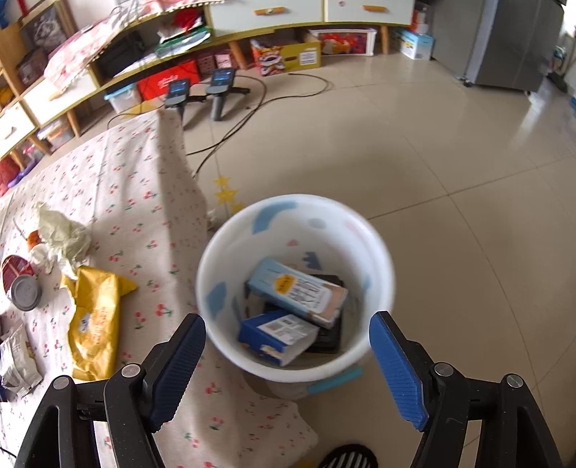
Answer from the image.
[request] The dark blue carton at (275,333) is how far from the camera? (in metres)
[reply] The dark blue carton at (275,333) sits about 0.25 metres away.
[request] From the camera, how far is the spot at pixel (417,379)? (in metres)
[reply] Depth: 0.06 metres.
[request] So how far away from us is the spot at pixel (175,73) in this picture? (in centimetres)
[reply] Looks like 89 centimetres.
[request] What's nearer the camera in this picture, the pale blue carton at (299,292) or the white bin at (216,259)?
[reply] That's the white bin.
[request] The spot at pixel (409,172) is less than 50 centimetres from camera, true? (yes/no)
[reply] no
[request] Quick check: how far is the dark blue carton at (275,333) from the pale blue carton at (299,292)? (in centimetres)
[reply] Close to 7 centimetres.
